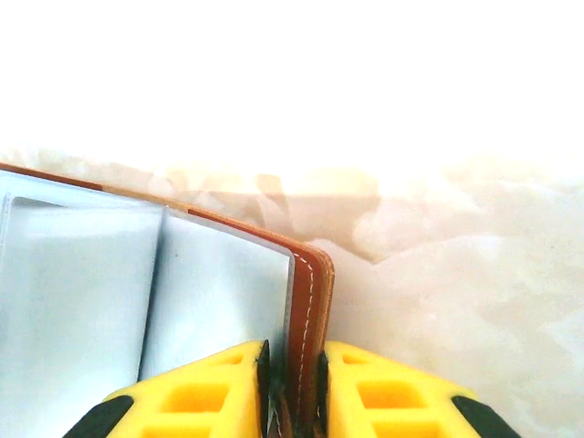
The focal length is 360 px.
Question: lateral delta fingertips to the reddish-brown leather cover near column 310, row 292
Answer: 0.4 cm to the right.

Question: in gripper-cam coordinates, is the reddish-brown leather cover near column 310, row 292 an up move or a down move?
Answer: Up.

